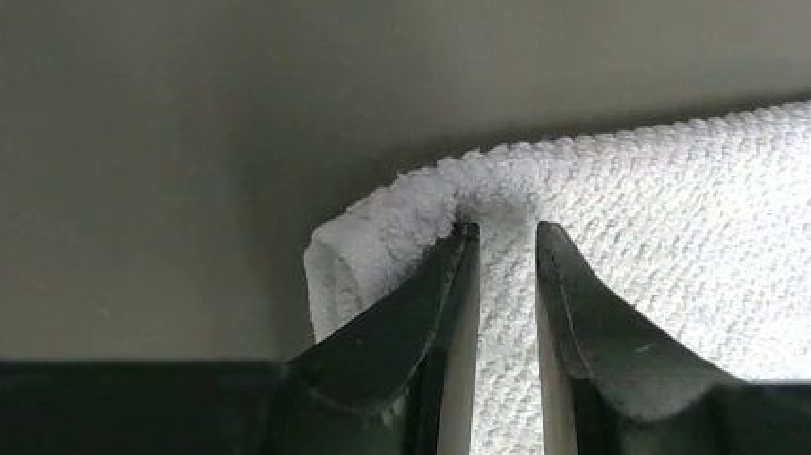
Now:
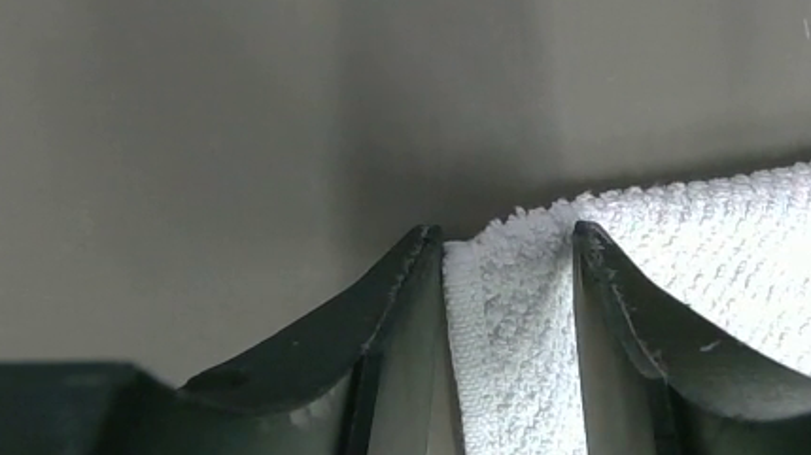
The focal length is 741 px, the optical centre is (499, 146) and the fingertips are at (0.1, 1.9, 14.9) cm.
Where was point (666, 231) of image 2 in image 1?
[553, 188]
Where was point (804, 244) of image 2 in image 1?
[677, 202]
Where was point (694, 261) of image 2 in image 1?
[569, 213]
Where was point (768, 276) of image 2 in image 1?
[640, 233]
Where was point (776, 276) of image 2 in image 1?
[648, 233]
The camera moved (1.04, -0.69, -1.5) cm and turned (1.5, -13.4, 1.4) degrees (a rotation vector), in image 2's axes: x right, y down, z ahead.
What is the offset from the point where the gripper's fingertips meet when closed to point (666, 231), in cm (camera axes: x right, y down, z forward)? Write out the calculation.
Same point in image 1: (553, 188)
Lens distortion: small
Without the rotation = (553, 188) rotated by (-1.5, 13.4, -1.4) degrees = (735, 206)
Parallax in x = 735 - 666 = 69 px
Pixels from centre = 735 - 499 = 236 px
Depth = (focal length · move right - pixels from centre · move ahead) / parallax = (741 · 1.04 - 236 · (-1.5)) / 69 = (770.64 - (-354)) / 69 = 1124.64 / 69 = 16.3 cm
Right of the camera = (x - centre x) · depth / focal length = (666 - 499) · 16.3 / 741 = 3.7 cm
Down from the camera = (y - centre y) · depth / focal length = (231 - 146) · 16.3 / 741 = 1.9 cm
Offset = (right, down, depth) - fingertips = (3.7, 1.9, 16.3) - (0.1, 1.9, 14.9) = (3.6, 0.0, 1.4) cm
Would the fingertips close on that exact spot? maybe
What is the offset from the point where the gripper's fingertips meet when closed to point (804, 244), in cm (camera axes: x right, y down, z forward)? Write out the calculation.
Same point in image 1: (677, 202)
Lens distortion: small
Without the rotation = (677, 202) rotated by (-1.5, 13.4, -1.4) degrees = (878, 221)
Parallax in x = 878 - 804 = 74 px
Pixels from centre = 878 - 499 = 379 px
Depth = (focal length · move right - pixels from centre · move ahead) / parallax = (741 · 1.04 - 379 · (-1.5)) / 74 = (770.64 - (-568.5)) / 74 = 1339.14 / 74 = 18.1 cm
Right of the camera = (x - centre x) · depth / focal length = (804 - 499) · 18.1 / 741 = 7.5 cm
Down from the camera = (y - centre y) · depth / focal length = (244 - 146) · 18.1 / 741 = 2.4 cm
Offset = (right, down, depth) - fingertips = (7.5, 2.4, 18.1) - (0.1, 1.9, 14.9) = (7.4, 0.5, 3.2) cm
Would the fingertips close on that exact spot? no
